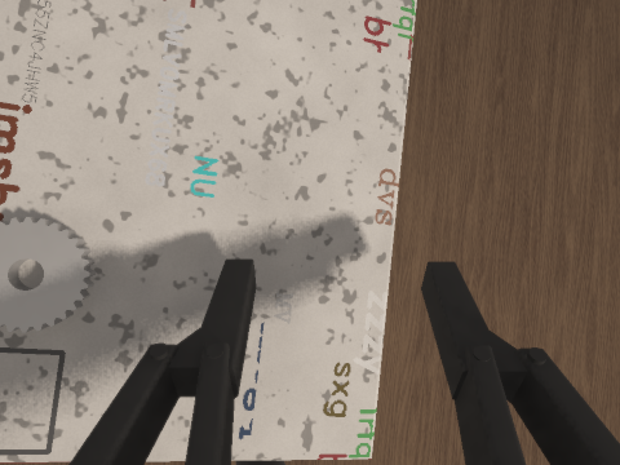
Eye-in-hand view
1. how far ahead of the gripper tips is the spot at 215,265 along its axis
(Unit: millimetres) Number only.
11
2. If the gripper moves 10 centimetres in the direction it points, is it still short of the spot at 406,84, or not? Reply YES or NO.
NO
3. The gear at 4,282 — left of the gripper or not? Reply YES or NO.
YES
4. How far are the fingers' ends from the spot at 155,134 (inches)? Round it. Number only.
3
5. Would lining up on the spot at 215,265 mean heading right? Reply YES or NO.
NO
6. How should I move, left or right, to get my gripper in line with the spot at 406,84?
right
